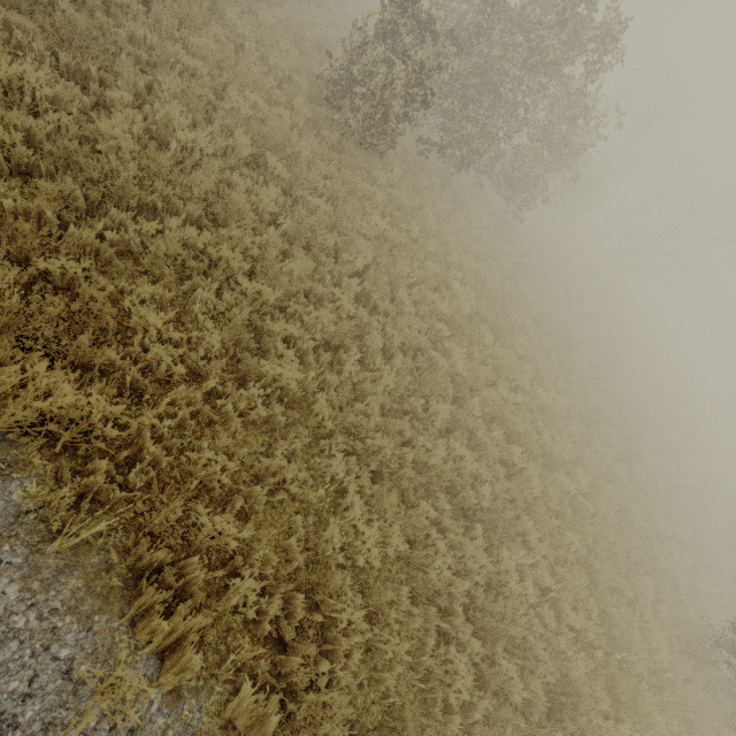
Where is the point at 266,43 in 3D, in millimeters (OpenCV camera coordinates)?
(-2807, -8959, 10148)

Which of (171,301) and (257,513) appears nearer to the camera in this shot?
(257,513)

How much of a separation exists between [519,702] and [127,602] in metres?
5.28

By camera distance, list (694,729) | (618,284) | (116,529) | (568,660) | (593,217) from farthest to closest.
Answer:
(593,217)
(618,284)
(694,729)
(568,660)
(116,529)

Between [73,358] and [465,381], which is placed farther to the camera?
[465,381]

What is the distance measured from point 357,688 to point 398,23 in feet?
43.7

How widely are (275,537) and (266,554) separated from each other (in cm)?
21

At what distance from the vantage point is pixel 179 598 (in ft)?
11.0

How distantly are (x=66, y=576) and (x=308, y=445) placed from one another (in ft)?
9.36

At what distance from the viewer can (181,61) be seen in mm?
7074

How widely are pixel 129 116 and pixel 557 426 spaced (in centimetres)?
1140

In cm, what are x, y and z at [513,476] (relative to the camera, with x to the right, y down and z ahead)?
(312, 233, 789)

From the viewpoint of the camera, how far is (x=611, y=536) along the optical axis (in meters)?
8.74

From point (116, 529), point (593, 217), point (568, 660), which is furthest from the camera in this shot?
point (593, 217)

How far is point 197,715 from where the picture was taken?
2.94 metres

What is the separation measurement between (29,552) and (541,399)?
10273 millimetres

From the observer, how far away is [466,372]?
7.85m

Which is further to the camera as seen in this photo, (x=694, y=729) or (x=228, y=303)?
(x=694, y=729)

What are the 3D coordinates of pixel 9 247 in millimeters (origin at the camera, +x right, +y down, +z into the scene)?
(-3622, -1215, 3721)

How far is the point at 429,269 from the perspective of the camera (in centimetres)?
969

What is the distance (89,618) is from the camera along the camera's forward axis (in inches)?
108

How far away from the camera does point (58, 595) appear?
2678 mm

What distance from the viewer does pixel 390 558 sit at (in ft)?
15.6
